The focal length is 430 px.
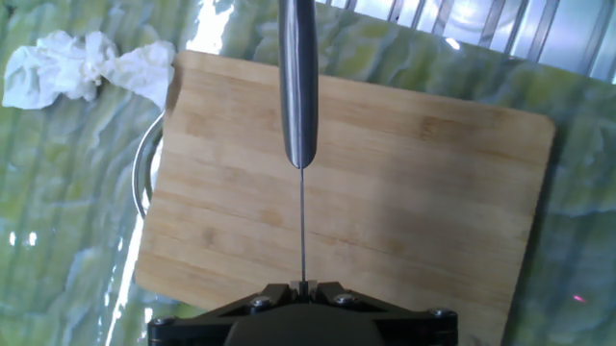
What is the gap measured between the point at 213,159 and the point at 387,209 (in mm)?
166

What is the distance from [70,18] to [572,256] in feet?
1.724

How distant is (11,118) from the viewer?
480 millimetres

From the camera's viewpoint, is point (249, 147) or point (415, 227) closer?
point (415, 227)

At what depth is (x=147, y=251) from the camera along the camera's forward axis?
1.394 feet

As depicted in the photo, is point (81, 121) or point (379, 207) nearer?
point (379, 207)

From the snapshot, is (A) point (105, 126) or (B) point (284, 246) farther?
(A) point (105, 126)

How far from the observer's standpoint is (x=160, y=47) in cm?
41.5

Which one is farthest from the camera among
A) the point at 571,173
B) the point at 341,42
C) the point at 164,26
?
the point at 164,26

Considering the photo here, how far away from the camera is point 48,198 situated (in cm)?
47.2

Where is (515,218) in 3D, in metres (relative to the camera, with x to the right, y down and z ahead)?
(0.162, 0.039, 0.347)

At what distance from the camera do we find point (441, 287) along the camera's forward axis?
1.187 feet

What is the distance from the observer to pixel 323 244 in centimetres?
38.4

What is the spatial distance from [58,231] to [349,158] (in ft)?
1.079

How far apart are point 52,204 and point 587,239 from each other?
0.515 metres

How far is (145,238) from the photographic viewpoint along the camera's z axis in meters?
0.425

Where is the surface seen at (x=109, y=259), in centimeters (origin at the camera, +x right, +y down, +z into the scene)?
(-21.0, 9.4, 45.6)

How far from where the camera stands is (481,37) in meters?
0.366

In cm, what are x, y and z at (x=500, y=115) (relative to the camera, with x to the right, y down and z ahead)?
(15.1, -4.2, 34.8)

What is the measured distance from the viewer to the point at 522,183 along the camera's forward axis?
1.132 ft

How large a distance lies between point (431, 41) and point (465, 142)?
0.304 feet

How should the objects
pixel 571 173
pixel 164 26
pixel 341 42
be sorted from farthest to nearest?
pixel 164 26 → pixel 341 42 → pixel 571 173

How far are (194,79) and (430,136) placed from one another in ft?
0.724
